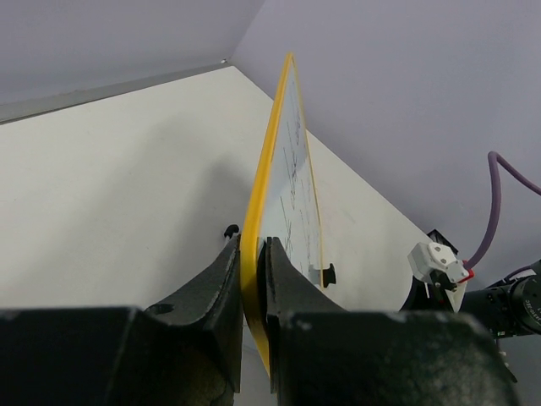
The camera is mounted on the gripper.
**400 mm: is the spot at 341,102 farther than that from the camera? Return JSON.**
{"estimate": true}

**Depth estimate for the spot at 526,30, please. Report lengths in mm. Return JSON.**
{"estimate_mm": 675}

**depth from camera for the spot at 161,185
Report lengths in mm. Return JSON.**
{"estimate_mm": 418}

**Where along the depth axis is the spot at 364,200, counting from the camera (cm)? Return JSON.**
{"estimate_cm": 78.7}

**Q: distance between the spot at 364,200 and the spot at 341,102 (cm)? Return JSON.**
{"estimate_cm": 26.3}

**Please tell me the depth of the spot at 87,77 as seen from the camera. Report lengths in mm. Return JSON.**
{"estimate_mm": 464}

